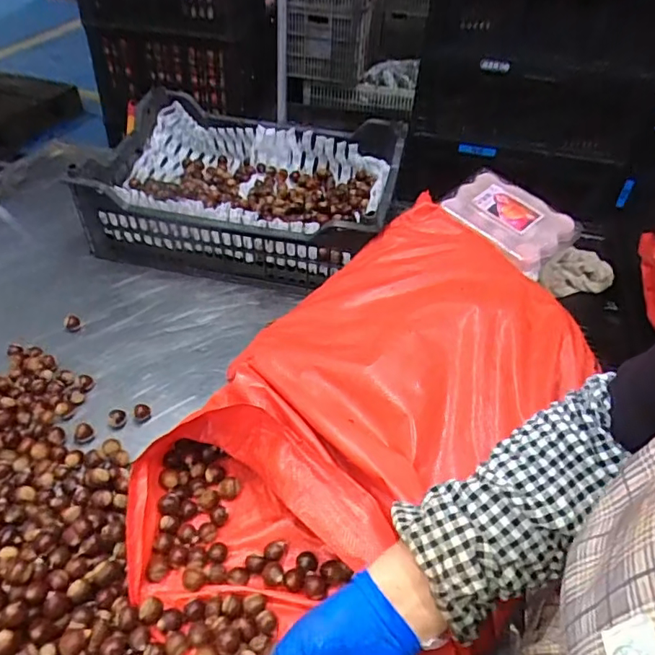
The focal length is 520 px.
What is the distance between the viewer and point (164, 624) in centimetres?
49.6

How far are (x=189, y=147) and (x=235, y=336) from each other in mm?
425

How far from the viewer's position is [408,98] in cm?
213.2

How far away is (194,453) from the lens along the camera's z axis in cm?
62.3

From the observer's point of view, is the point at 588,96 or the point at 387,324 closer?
the point at 387,324

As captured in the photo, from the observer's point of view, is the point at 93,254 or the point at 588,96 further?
the point at 588,96

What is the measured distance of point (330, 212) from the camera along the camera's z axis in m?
0.89

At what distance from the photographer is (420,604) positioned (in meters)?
0.36

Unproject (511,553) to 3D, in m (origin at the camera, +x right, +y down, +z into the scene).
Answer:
(0.133, 0.163, 0.376)

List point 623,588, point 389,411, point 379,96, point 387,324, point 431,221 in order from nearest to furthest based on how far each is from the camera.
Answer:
point 623,588
point 389,411
point 387,324
point 431,221
point 379,96

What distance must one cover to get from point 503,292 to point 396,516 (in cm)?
35.8

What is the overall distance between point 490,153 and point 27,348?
1.18 metres

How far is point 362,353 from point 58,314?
1.615 ft

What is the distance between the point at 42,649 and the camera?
470 mm

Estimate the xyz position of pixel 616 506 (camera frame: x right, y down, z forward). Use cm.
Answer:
(16.3, 10.1, 29.4)

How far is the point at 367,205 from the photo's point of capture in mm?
915

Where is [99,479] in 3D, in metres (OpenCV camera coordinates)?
(-0.255, 0.170, 0.584)

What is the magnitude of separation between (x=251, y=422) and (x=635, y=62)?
3.926ft

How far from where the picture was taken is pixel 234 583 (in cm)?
53.3

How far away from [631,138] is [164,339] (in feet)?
3.94

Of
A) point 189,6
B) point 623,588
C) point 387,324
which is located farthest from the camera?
point 189,6

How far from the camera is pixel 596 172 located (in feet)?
4.40

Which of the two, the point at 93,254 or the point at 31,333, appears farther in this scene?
the point at 93,254
